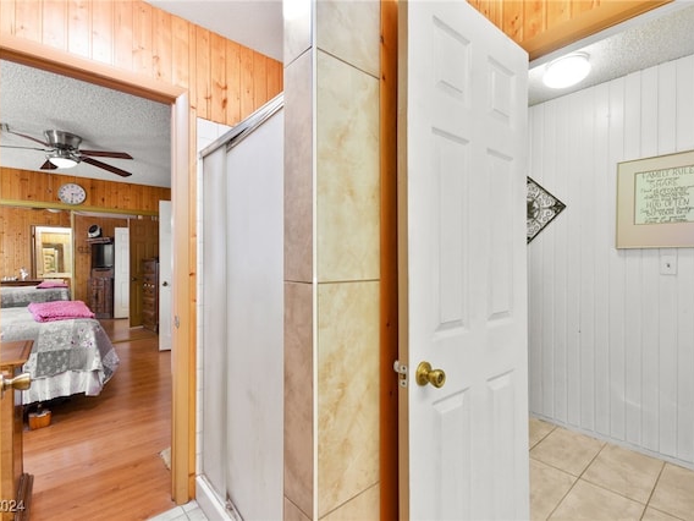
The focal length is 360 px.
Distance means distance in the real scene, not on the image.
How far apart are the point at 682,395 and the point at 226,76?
3323mm

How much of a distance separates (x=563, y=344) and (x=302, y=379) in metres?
2.47

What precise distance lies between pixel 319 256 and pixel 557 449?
2.43 metres

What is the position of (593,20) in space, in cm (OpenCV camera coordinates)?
(78, -76, 113)

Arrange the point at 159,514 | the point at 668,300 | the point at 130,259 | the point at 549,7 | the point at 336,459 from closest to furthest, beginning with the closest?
the point at 336,459 < the point at 549,7 < the point at 159,514 < the point at 668,300 < the point at 130,259

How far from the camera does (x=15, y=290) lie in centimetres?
496

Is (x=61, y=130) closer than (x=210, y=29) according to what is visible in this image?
No

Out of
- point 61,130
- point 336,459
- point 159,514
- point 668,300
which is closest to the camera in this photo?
point 336,459

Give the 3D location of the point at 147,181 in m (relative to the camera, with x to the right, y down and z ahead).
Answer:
(-3.22, -1.27, 5.75)

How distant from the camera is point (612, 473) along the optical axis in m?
2.09

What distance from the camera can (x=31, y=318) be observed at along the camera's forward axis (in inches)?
135

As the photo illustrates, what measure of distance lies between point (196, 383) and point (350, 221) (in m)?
1.53

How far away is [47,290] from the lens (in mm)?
5085

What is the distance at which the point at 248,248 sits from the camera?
1.50m

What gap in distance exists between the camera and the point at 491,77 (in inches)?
47.8

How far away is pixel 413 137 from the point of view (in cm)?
95

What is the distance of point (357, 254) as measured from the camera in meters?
0.96

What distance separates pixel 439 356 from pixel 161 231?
5059mm

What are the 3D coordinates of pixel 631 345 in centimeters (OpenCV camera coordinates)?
(187, 56, 235)

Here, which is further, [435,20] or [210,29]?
[210,29]

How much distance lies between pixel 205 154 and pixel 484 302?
5.16 feet

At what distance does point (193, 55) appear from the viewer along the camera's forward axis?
1.96m

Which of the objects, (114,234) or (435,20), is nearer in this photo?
(435,20)
